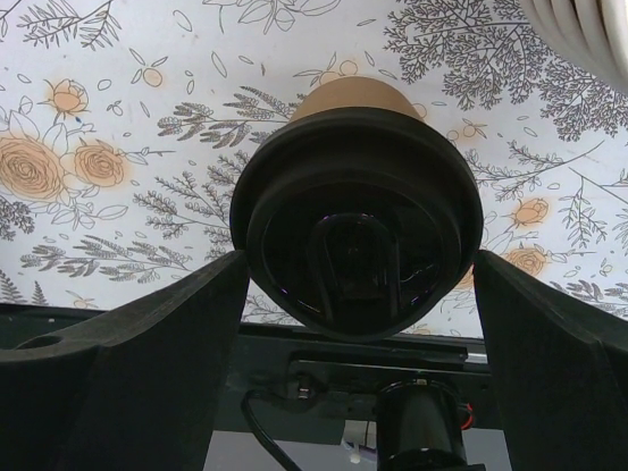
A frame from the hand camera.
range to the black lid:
13.3 centimeters
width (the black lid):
7.9 centimeters
